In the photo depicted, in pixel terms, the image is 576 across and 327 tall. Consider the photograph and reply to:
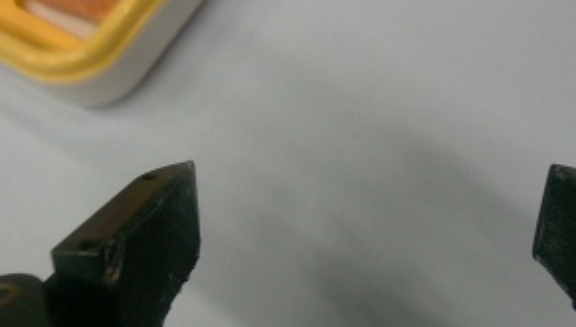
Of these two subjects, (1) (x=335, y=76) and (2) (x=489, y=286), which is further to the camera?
(1) (x=335, y=76)

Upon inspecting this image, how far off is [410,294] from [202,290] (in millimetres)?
75

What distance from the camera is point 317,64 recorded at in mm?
184

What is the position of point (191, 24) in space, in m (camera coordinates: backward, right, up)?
(-0.193, -0.042, 0.061)

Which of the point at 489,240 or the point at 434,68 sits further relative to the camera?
the point at 434,68

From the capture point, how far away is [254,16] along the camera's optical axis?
0.194 m

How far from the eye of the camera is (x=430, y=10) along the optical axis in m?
0.192

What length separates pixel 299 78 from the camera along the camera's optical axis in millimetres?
183

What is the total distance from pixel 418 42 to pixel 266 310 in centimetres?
12.9

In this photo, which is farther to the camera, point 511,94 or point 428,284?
point 511,94

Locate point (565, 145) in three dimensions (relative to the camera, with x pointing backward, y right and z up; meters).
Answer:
(-0.168, 0.114, 0.007)

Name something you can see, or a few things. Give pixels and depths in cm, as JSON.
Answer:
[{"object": "dish", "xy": [92, 50], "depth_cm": 14.9}]

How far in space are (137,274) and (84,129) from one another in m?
0.125

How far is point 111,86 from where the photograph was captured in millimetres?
163

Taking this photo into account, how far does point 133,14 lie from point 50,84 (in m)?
0.037

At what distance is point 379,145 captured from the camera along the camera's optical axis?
171 mm

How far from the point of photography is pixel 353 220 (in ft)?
0.531

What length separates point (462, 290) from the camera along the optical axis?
15.2 cm
